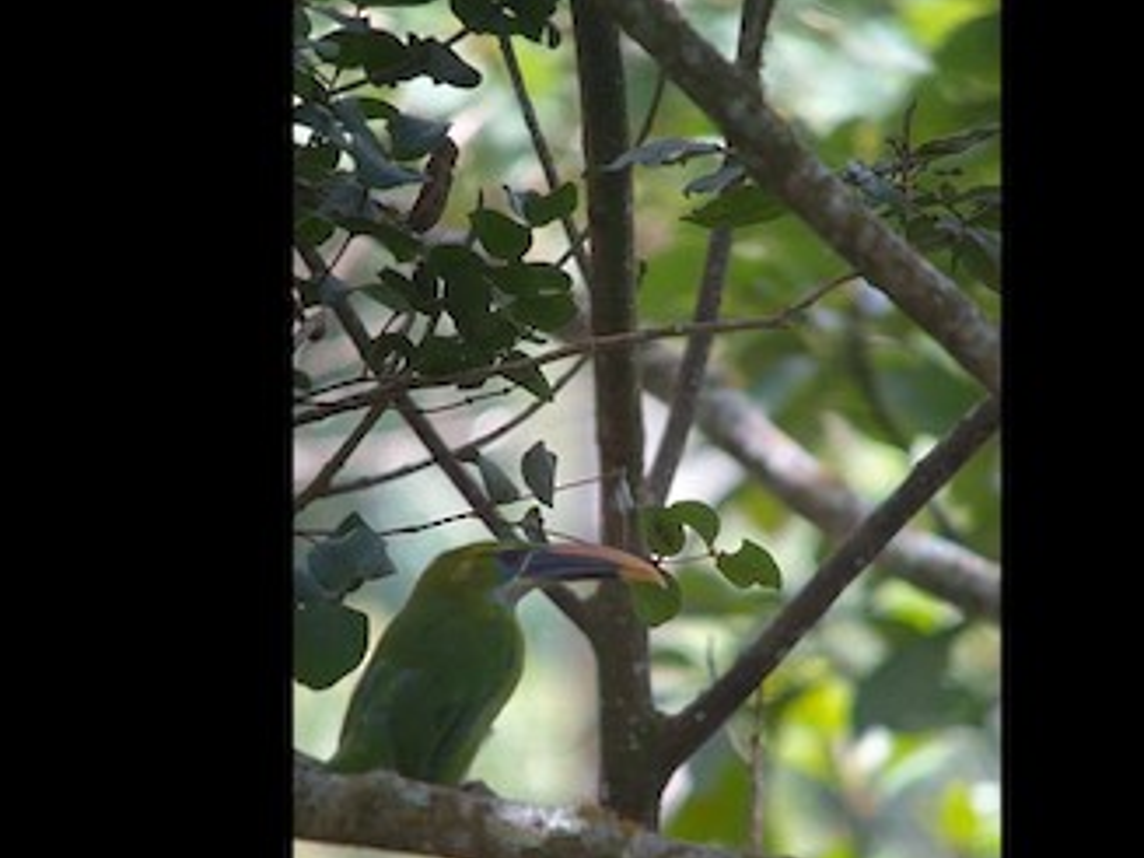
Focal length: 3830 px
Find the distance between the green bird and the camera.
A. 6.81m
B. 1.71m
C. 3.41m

B. 1.71m

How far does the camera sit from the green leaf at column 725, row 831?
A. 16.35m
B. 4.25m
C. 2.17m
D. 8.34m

C. 2.17m

